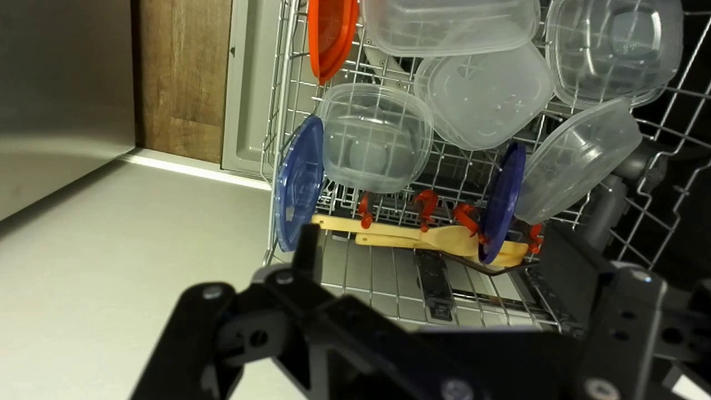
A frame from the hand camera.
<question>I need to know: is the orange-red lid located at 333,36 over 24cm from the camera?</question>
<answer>yep</answer>
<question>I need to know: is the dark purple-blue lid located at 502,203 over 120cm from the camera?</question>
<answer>nope</answer>
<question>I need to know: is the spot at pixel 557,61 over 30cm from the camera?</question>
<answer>yep</answer>
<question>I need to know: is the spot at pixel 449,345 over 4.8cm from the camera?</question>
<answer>yep</answer>
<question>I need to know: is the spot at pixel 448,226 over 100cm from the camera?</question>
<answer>nope</answer>
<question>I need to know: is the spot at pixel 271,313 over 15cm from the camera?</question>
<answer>nope</answer>
